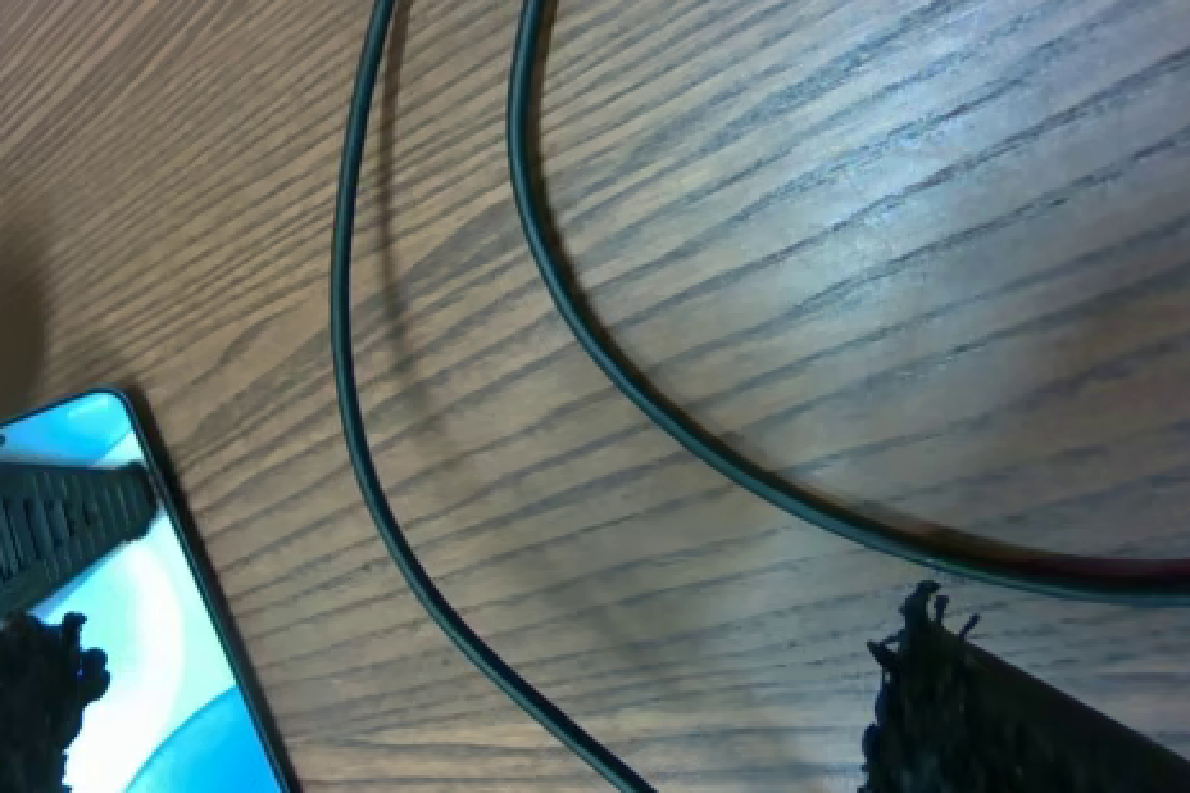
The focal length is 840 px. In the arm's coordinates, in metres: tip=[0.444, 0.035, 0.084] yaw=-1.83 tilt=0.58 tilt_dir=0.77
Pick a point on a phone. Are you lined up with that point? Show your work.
Phone: pixel (178, 750)
Going straight down, the gripper lands at: (706, 470)
Offset right in the image ≈ -0.156 m
Offset up in the image ≈ -0.109 m
Image right, in the arm's axes = (cos(yaw), sin(yaw)) = (cos(-1.83), sin(-1.83)) = (-0.256, -0.967)
Image up, in the arm's axes = (-sin(yaw), cos(yaw)) = (0.967, -0.256)
Move = offset right × image right + offset up × image up = -0.156 × (-0.256, -0.967) + (-0.109) × (0.967, -0.256) = (-0.065, 0.179) m
Target = tip + move = (0.444, 0.035) + (-0.065, 0.179) = (0.379, 0.214) m
Length of the move = √((-0.065)² + 0.179²) = 0.190 m
Lined up (within 0.02 m)? 0.190 ≥ 0.02, so no
